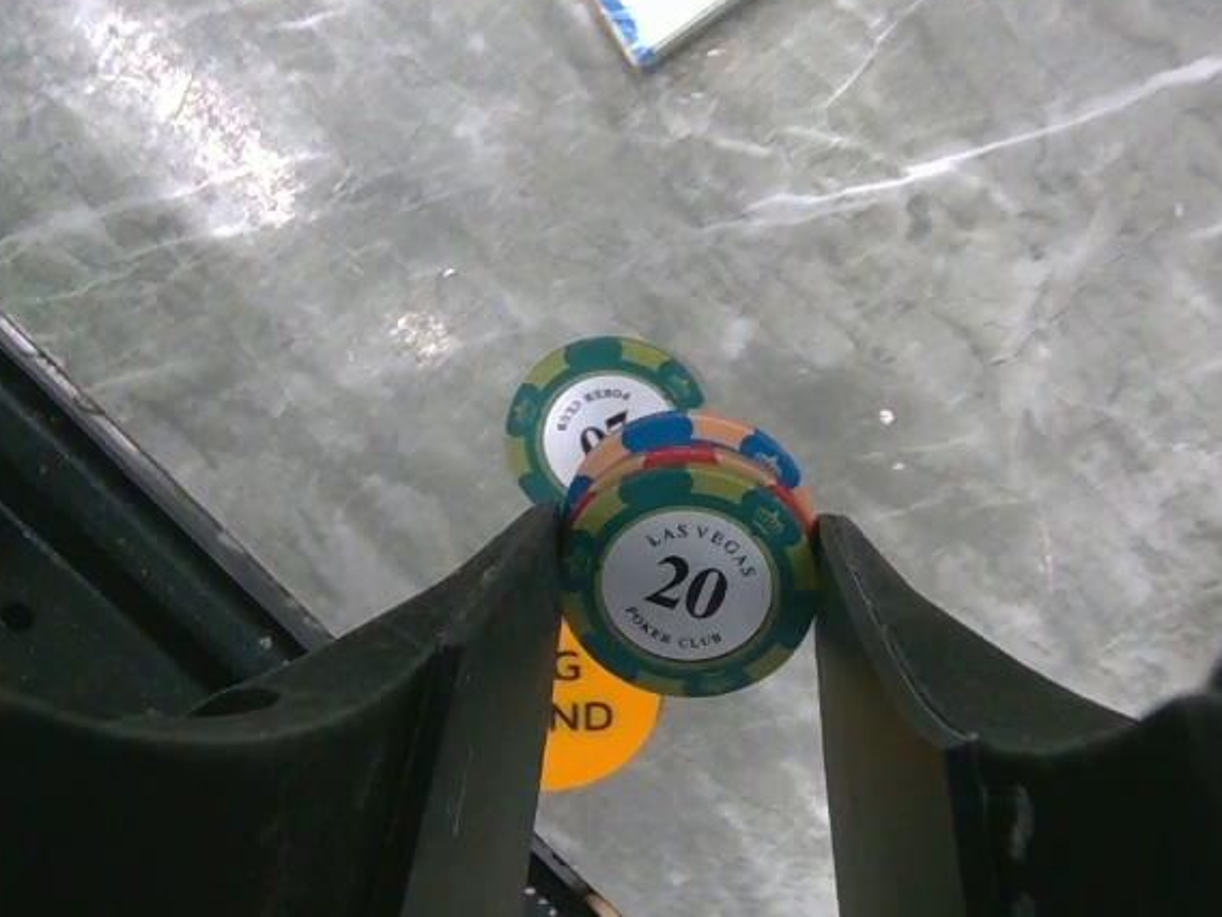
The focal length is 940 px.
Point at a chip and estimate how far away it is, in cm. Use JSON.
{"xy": [609, 379], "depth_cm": 17.9}
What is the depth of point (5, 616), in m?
0.18
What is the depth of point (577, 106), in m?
0.17
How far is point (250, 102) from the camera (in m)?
0.16
